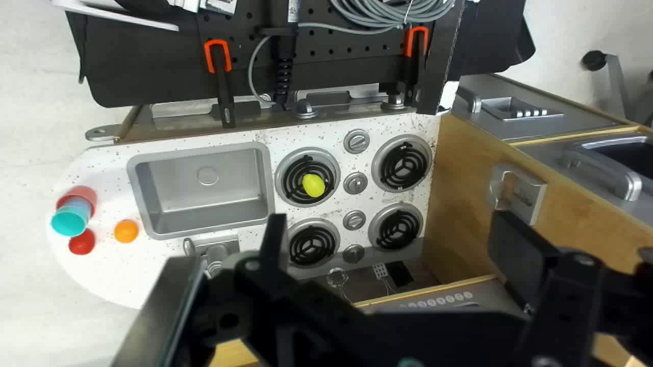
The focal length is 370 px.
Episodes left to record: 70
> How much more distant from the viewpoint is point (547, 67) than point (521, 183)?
84.4 cm
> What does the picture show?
It shows a toy kitchen seen from above, with a sink, a stovetop and a few colourful items on the counter.
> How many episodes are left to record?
There are 70 episodes left to record.
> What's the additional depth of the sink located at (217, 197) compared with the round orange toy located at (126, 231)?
11.3 cm
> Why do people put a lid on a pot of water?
A lid keeps the heat in, so the water boils sooner.
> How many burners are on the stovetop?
Four burners
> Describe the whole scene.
A toy kitchen with a speckled white counter is seen from above, with a grey sink beside a stovetop and a yellow object on one burner. Cups and round red and orange items sit to the left of the sink. Black gripper parts cover the bottom of the view, and a dark panel with coiled cable is at the top.
